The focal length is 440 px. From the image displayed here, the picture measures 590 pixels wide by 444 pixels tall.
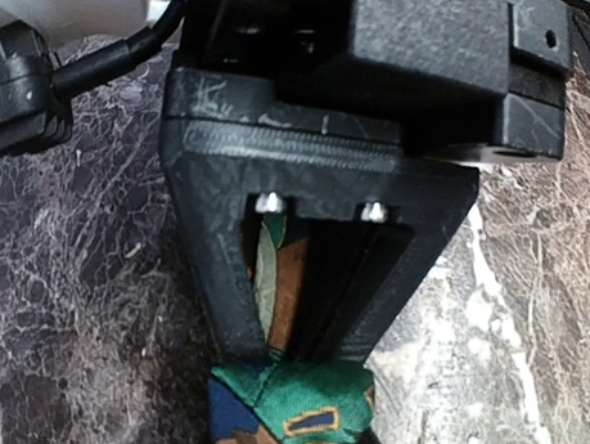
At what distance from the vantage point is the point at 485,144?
0.06 m

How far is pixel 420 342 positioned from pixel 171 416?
79 mm

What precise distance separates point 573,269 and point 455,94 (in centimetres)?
13.1

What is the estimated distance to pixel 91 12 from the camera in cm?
7.8

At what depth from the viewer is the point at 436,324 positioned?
0.14 m

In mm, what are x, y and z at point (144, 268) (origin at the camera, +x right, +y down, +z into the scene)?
(-49, 15, 138)

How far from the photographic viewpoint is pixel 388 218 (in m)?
0.09

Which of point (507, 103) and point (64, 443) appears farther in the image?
point (64, 443)

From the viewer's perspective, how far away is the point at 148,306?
13.2 cm

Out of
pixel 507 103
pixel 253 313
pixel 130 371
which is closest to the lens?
pixel 507 103

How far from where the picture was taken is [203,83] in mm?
70

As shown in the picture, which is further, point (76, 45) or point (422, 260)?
point (76, 45)

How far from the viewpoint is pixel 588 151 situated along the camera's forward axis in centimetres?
18.6

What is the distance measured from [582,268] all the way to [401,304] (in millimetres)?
106

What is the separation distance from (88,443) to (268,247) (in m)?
0.08

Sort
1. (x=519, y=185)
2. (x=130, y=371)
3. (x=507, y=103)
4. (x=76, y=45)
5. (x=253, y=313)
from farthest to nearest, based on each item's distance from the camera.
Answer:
(x=76, y=45)
(x=519, y=185)
(x=130, y=371)
(x=253, y=313)
(x=507, y=103)

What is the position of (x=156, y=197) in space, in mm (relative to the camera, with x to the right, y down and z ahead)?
(-50, -8, 152)

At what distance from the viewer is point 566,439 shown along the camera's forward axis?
11.7cm

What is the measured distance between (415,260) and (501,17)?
0.176ft

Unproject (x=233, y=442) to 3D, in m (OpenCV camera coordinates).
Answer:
(-0.011, 0.040, 0.073)

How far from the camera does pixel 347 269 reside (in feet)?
0.34

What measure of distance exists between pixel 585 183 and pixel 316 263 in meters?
0.15
